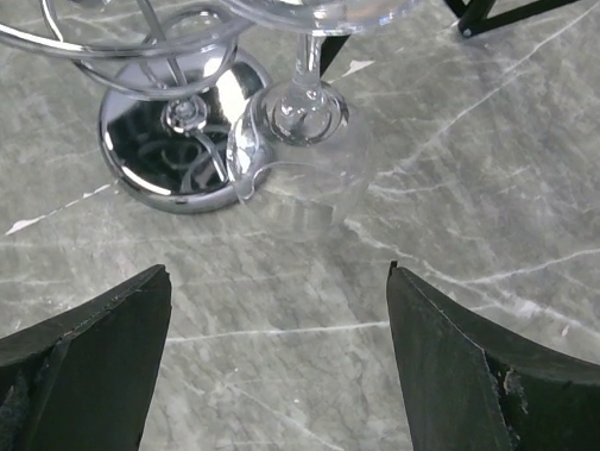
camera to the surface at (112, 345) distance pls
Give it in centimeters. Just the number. 10.3
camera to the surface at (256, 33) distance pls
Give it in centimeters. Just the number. 40.1
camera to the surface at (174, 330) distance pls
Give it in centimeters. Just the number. 34.2
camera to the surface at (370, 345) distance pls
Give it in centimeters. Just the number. 34.0
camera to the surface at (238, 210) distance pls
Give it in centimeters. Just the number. 36.4
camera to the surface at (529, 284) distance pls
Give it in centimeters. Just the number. 35.0
